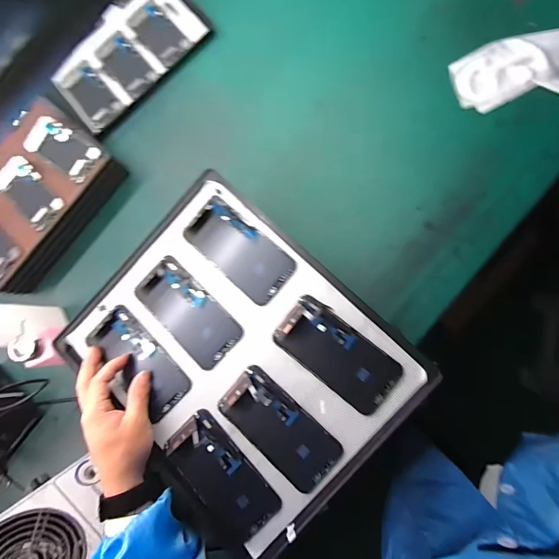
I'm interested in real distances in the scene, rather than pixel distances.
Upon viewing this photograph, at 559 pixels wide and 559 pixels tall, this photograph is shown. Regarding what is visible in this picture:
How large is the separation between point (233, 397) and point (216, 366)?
4.7 centimetres

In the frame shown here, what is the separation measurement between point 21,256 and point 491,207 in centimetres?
79.3

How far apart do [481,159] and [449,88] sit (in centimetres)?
13.4

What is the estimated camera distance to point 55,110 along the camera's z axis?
66.9 centimetres

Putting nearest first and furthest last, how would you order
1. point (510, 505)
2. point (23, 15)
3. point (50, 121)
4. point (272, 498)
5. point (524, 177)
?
point (23, 15) < point (272, 498) < point (510, 505) < point (524, 177) < point (50, 121)

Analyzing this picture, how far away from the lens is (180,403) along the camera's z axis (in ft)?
1.416

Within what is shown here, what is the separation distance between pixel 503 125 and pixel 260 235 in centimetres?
45.5

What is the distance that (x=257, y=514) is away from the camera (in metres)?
0.389

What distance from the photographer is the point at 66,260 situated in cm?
67.3

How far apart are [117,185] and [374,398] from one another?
1.902ft

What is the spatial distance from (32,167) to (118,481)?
566 mm

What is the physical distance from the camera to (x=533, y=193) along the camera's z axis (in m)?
0.520

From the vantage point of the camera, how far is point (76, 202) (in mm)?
635

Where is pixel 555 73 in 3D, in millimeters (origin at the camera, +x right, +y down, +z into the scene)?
(444, -327, 536)

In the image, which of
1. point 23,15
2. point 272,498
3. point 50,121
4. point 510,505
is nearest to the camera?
point 23,15

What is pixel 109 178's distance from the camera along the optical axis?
25.52 inches

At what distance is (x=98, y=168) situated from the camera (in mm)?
632

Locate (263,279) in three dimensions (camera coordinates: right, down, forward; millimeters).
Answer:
(-17, 1, 430)

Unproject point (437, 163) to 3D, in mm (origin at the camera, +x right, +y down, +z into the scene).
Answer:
(270, -195, 577)

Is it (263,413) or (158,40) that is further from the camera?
(158,40)

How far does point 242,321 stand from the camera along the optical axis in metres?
0.430

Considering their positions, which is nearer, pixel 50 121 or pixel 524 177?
pixel 524 177

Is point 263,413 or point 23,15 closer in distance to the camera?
point 23,15
